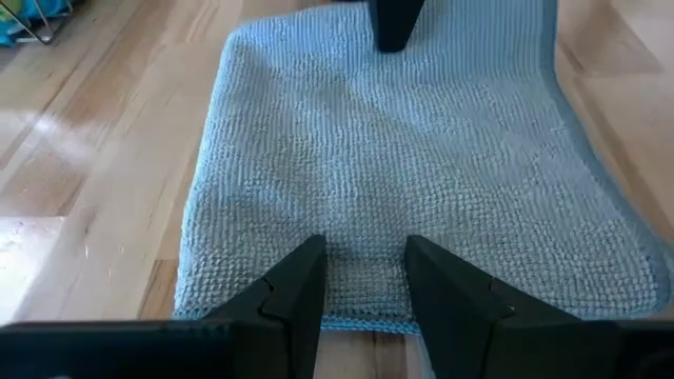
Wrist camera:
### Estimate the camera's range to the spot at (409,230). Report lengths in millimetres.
The camera is 117 millimetres from the spot at (409,230).

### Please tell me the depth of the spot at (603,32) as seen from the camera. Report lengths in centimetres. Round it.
Looks like 18 centimetres.

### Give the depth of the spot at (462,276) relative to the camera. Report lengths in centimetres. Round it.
That's 8 centimetres.

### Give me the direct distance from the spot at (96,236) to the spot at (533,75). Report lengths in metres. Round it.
Around 0.20 metres.

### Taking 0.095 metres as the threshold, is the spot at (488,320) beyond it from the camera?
no

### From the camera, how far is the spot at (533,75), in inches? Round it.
The camera is 6 inches from the spot at (533,75).

